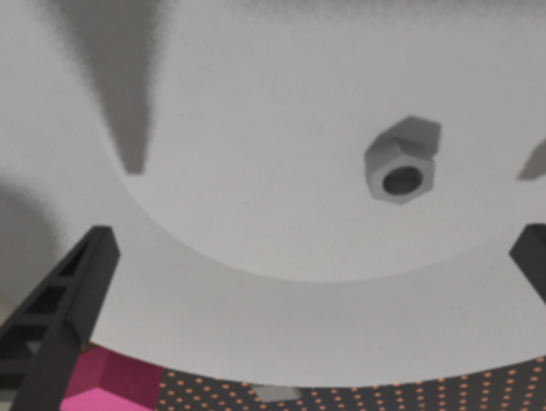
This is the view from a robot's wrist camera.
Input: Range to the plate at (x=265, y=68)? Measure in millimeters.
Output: 82 millimeters
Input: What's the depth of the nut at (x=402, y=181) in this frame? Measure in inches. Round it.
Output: 4 inches
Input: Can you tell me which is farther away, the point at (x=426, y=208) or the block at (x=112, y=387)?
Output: the block at (x=112, y=387)
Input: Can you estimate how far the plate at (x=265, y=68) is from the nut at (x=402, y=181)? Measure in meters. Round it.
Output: 0.05 meters
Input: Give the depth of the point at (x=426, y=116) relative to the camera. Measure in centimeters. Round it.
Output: 9 centimeters
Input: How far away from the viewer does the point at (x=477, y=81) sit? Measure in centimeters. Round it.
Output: 9 centimeters
